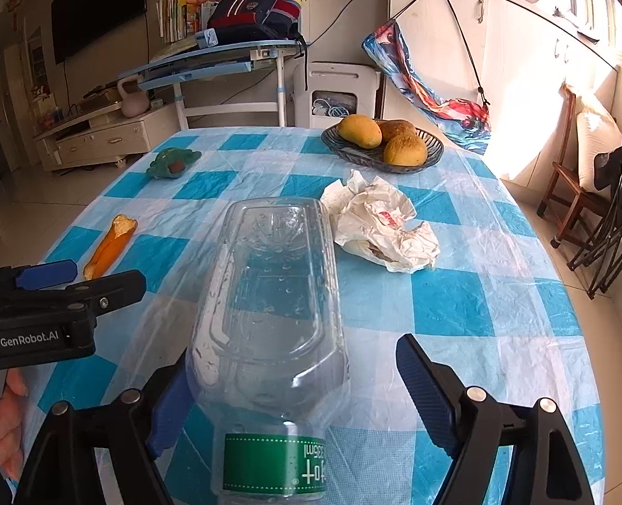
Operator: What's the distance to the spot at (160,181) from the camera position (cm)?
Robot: 27.6 cm.
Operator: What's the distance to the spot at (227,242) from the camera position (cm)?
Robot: 12.7 cm.
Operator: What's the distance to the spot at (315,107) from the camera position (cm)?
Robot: 110.6 cm.
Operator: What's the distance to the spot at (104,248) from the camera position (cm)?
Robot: 17.3 cm.
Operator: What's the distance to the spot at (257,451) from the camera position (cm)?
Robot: 6.2 cm.
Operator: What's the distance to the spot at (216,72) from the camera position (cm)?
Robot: 82.4 cm.
